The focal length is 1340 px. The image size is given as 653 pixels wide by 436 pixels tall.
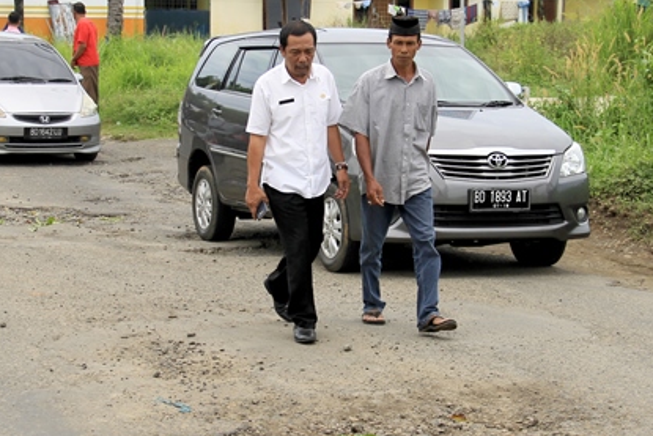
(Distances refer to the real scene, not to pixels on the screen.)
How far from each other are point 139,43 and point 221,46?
16.1 m

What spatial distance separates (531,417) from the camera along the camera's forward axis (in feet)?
20.4

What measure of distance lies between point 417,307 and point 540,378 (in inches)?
52.1

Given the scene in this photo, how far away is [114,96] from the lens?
79.9ft

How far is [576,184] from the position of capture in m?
10.1

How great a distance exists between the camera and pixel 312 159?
7.64m

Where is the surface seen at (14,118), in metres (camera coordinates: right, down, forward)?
(-3.97, -1.26, 17.15)

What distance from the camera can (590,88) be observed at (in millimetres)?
14673

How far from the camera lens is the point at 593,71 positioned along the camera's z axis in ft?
48.6

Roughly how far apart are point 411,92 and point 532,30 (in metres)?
14.8

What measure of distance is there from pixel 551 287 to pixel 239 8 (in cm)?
3509

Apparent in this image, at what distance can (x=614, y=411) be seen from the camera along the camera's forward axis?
636 cm

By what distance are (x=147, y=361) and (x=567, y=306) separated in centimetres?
316

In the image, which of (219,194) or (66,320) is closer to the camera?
(66,320)

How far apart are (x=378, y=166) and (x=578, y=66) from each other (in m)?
7.60

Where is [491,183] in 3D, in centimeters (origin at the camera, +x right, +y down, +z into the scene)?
(121, -25, 980)

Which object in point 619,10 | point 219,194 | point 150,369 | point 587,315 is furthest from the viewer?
point 619,10

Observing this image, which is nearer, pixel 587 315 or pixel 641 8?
pixel 587 315

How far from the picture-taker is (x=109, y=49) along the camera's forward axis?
1088 inches

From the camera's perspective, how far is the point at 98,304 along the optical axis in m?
8.80

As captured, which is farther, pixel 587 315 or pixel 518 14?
pixel 518 14

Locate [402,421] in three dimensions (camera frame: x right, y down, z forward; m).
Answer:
(0.34, 0.93, 6.13)

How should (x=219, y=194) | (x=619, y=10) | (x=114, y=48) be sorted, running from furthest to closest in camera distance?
1. (x=114, y=48)
2. (x=619, y=10)
3. (x=219, y=194)
